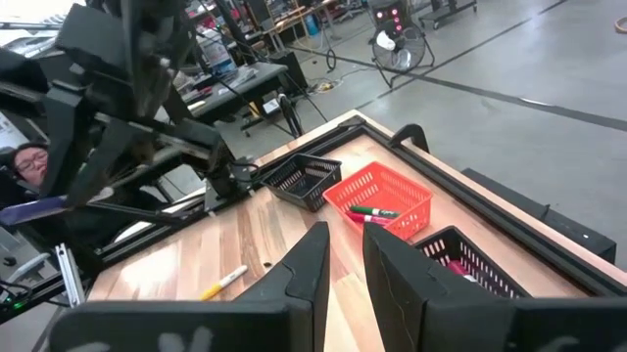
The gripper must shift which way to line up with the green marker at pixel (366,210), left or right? right
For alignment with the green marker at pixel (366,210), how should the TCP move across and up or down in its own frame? 7 cm right / 18 cm down
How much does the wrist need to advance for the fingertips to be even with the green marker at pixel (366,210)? 37 cm
